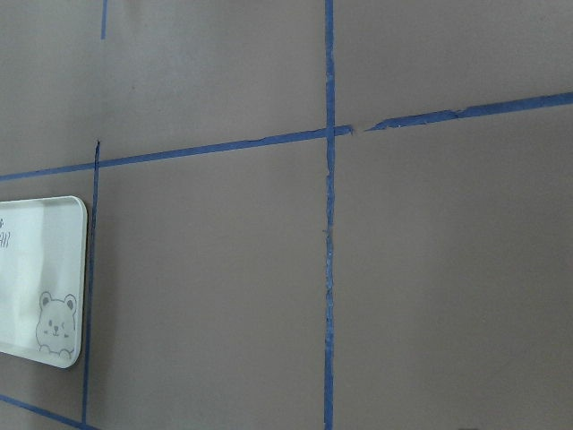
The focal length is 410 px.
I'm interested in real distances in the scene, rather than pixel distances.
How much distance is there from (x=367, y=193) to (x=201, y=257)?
0.23 meters

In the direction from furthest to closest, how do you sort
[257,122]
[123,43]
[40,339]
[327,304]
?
[40,339] > [123,43] > [257,122] > [327,304]

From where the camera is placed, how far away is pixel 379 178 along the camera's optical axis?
42.3cm

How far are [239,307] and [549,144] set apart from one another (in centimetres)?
35.9

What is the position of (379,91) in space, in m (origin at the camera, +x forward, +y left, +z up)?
(0.430, -0.095, 0.127)

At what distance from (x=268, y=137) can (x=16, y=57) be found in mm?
629

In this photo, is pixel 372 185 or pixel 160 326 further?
pixel 160 326

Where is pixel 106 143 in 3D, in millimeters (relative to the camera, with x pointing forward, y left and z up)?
(645, 283, 109)

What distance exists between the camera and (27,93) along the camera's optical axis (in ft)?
2.53

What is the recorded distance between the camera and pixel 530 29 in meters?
0.36

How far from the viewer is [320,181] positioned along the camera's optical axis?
455mm

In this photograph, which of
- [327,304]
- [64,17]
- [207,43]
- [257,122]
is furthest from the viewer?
[64,17]

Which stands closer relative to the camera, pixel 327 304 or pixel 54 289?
pixel 327 304

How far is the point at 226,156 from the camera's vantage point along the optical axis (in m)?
0.52

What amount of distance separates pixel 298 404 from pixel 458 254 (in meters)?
0.23

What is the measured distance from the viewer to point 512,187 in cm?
36.3

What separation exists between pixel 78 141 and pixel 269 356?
47.9 centimetres

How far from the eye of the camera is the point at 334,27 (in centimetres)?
46.2

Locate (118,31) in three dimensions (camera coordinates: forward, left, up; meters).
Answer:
(0.651, 0.266, 0.286)

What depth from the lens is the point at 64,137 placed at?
701 millimetres

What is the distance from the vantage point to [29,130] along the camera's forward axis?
2.481 ft

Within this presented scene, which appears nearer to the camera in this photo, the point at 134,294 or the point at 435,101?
the point at 435,101

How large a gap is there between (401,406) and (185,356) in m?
0.28
